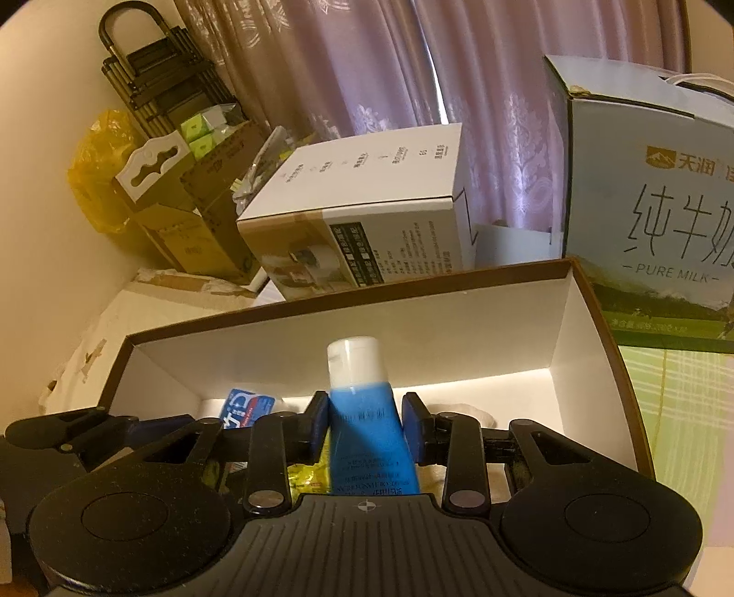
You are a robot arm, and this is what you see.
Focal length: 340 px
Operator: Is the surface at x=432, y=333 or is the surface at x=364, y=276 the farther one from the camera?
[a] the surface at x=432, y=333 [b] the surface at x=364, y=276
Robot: [b] the surface at x=364, y=276
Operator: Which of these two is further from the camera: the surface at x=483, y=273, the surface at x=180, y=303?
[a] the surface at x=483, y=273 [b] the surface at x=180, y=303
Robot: [b] the surface at x=180, y=303
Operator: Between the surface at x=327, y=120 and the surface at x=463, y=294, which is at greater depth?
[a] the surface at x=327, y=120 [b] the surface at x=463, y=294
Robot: [a] the surface at x=327, y=120
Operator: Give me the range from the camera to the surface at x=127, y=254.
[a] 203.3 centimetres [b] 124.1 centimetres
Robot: [b] 124.1 centimetres
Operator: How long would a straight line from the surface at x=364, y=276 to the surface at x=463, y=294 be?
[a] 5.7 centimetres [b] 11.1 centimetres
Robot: [b] 11.1 centimetres
